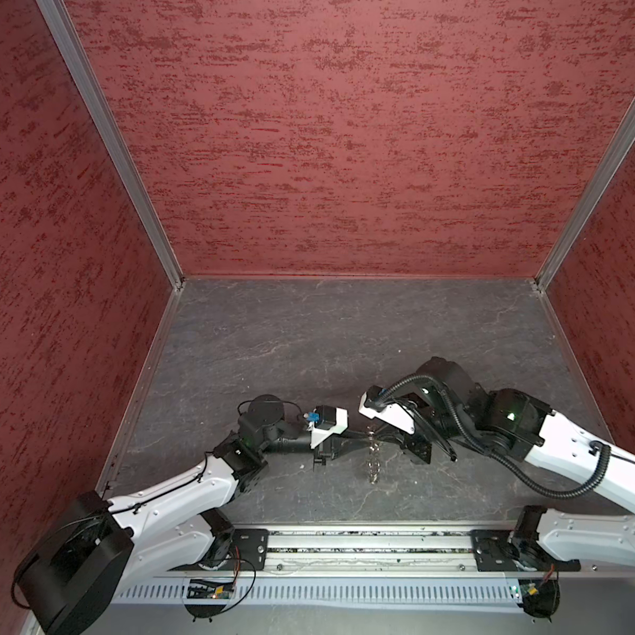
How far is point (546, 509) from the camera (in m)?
0.67
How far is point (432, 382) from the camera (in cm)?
51.0
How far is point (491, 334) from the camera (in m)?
1.11
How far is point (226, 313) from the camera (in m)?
1.15
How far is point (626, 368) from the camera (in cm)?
91.4
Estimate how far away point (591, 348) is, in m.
1.05
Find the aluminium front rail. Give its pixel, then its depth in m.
(454, 547), 0.767 m
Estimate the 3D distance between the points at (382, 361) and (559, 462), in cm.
59.0
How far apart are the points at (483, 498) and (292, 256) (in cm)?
83.2
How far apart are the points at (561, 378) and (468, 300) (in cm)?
33.5
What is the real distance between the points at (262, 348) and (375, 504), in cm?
49.5
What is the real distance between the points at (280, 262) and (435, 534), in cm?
85.6
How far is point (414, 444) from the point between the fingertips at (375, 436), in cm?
10.5
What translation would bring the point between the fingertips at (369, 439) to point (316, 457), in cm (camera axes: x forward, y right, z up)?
-5.6, -9.1, -1.3
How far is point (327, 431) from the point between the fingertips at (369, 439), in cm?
11.5
